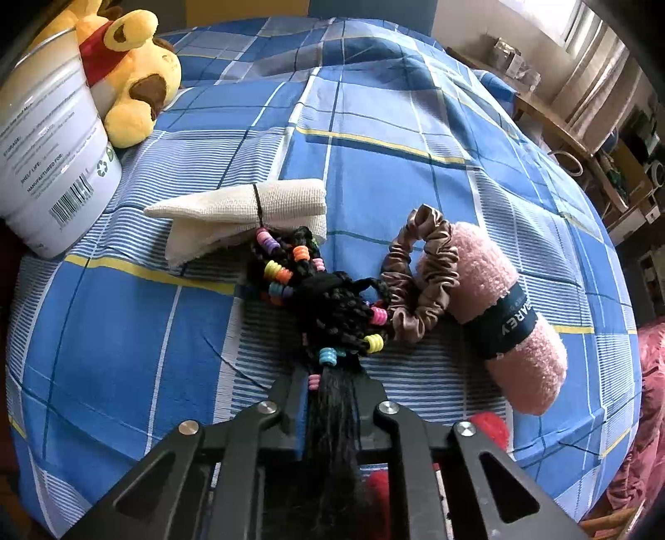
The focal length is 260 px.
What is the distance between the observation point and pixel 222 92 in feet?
0.731

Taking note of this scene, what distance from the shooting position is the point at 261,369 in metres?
0.119

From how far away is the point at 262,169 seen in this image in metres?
0.170

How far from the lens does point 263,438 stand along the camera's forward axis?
2.60 inches

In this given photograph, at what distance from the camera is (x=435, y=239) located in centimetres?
11.6

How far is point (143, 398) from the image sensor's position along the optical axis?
0.331 ft

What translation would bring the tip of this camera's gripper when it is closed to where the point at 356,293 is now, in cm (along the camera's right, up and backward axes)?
(1.1, 3.5, 2.1)

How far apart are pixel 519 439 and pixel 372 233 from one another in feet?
0.575

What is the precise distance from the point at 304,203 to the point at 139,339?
11.9 cm

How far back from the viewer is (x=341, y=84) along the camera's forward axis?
9.87 inches

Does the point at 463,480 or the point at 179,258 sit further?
the point at 179,258

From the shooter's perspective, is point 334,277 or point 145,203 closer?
point 334,277

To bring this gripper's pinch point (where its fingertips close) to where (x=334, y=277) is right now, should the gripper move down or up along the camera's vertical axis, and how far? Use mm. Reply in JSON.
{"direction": "up", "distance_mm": 42}

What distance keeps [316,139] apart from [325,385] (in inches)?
7.67

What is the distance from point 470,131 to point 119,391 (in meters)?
0.406

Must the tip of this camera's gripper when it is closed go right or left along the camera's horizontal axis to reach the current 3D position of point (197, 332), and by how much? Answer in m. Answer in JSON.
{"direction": "left", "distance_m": 0.069}

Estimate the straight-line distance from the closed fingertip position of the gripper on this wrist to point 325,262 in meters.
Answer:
0.056

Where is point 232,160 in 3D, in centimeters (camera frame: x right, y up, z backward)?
(-7.5, 10.4, -17.5)

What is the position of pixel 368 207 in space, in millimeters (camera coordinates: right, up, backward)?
(29, 58, -170)

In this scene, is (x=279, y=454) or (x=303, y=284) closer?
(x=279, y=454)

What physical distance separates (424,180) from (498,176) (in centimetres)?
11.5

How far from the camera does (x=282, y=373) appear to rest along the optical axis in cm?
11.9

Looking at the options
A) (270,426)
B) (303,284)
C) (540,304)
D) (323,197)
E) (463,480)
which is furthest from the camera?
(540,304)

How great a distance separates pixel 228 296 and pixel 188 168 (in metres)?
0.122

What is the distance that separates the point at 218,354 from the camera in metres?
0.118

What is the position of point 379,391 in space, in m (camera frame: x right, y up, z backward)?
(0.020, -0.038, -0.090)

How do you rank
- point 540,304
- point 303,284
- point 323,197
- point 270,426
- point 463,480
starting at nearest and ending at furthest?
point 463,480, point 270,426, point 303,284, point 323,197, point 540,304
